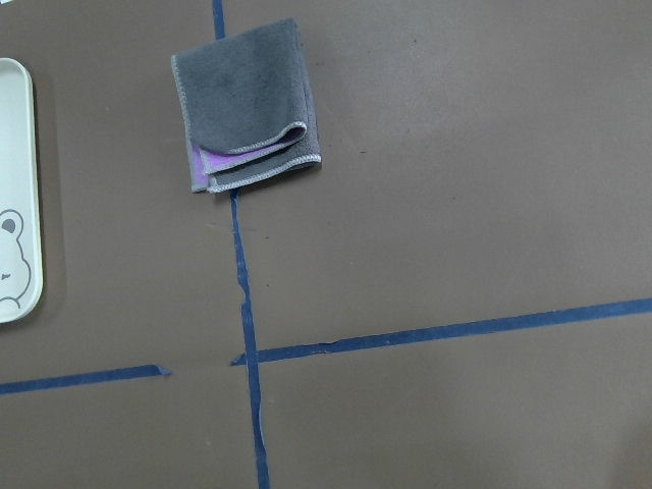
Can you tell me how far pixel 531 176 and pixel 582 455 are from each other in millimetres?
206

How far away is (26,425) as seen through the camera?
42.8 centimetres

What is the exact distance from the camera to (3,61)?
480 millimetres

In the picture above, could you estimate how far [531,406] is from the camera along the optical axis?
344 mm

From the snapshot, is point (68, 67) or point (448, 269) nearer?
point (448, 269)

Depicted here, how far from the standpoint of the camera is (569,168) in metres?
0.36

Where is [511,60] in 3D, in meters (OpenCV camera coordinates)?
(0.150, -0.148, 0.381)

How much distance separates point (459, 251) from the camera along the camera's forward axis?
1.213ft

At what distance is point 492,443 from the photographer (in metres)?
0.35

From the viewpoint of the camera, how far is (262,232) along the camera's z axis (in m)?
0.41

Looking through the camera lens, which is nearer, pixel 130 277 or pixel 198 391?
pixel 198 391

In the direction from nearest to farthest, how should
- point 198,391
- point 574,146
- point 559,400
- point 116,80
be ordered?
point 559,400
point 574,146
point 198,391
point 116,80

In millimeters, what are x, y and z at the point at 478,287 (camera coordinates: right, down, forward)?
(116, 35, 363)

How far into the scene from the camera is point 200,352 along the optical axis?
1.321 ft

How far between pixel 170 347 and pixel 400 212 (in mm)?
229

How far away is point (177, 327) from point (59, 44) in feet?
1.05

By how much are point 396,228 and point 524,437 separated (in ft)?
0.59

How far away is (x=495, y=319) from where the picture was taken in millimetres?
357

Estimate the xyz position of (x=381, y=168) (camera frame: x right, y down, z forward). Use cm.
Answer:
(4.5, -6.2, 39.2)

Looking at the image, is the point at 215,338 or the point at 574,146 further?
the point at 215,338

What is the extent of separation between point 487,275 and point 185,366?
0.26 meters

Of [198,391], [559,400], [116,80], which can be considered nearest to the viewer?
[559,400]

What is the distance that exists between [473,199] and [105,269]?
1.084 feet
